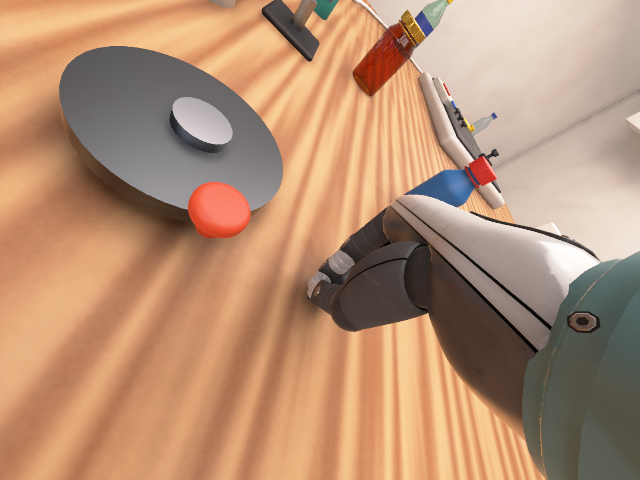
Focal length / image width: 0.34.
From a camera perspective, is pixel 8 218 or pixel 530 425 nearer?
pixel 530 425

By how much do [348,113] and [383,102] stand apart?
0.773 feet

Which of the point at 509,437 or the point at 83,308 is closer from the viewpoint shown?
the point at 83,308

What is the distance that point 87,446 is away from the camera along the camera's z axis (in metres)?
0.088

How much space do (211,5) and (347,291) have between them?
1.146ft

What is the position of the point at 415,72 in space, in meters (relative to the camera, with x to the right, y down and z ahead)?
(0.498, -0.873, 1.232)

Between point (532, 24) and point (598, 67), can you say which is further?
point (598, 67)

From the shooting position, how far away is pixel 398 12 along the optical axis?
1768 millimetres

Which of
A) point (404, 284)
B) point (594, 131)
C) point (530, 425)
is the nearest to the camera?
point (530, 425)

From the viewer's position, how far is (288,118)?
0.268 m

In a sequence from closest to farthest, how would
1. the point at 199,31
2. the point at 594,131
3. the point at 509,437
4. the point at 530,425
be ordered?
the point at 530,425
the point at 199,31
the point at 509,437
the point at 594,131

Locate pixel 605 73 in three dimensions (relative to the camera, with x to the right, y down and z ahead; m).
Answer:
(2.272, -1.325, 1.881)

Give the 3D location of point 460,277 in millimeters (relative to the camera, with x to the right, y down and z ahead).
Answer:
(37, 10, 62)

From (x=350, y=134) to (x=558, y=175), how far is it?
2.716 metres

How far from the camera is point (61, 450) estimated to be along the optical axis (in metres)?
0.084

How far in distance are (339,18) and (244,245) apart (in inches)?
30.00

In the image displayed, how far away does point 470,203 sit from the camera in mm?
741

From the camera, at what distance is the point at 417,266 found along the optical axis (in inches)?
3.14

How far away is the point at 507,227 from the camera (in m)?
0.069

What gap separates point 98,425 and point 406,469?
197 millimetres

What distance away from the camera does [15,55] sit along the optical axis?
0.124 meters

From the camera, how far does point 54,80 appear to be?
0.131 metres

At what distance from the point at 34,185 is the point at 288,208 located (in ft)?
0.470
